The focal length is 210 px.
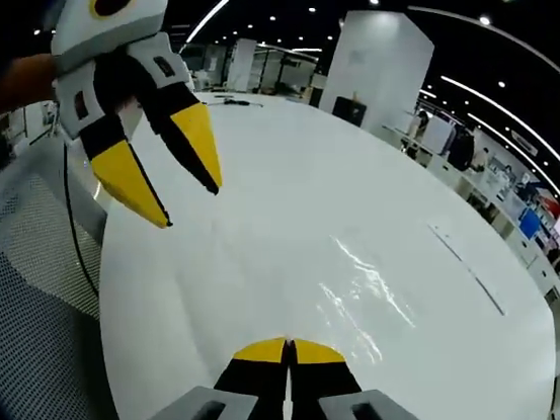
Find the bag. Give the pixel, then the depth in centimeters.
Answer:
[358, 291], 22.8 centimeters

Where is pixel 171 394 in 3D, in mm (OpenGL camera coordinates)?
(-86, -137, -103)

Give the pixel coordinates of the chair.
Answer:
(22,299)

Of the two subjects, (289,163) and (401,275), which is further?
(289,163)

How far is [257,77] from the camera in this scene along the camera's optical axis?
5203 mm

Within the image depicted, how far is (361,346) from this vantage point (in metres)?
0.170

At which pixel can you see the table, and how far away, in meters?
(297, 177), 0.434 meters

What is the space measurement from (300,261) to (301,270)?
14 mm

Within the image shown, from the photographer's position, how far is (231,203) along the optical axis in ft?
1.032

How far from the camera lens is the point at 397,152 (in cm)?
101.8

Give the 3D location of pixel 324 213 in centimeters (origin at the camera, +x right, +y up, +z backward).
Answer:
(7.3, -0.5, -34.8)

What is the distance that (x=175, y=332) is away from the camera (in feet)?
0.487

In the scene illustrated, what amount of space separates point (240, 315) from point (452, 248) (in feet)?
1.512

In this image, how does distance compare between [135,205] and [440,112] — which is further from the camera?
[440,112]

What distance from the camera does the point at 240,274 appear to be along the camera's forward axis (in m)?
0.217

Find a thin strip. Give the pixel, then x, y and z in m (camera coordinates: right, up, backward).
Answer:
(465, 265), at (0.399, -0.105, -0.323)

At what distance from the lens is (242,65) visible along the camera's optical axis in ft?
16.156

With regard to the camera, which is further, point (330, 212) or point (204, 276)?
point (330, 212)

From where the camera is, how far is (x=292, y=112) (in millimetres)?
1117

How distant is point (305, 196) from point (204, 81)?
16.975ft

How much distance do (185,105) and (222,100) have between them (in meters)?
1.202
